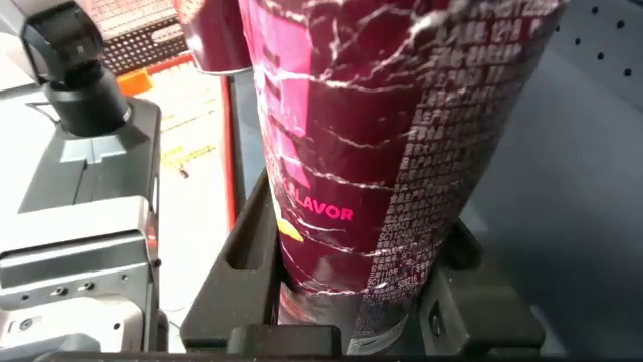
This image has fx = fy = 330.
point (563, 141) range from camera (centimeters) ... 23.8
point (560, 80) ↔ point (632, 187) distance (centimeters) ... 11.2
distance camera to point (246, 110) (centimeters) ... 28.1
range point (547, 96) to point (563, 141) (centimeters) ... 5.2
